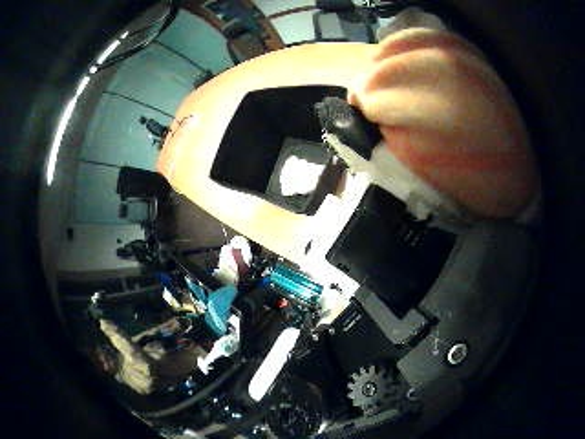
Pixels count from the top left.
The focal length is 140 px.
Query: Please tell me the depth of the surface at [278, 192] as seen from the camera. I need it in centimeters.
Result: 55.2 cm
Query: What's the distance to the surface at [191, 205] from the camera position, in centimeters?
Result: 216.4 cm
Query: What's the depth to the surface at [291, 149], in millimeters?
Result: 538 mm
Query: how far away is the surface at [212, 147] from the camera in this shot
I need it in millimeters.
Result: 769 mm
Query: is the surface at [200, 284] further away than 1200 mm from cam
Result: no
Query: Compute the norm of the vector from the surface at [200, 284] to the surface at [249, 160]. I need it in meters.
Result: 0.668 m
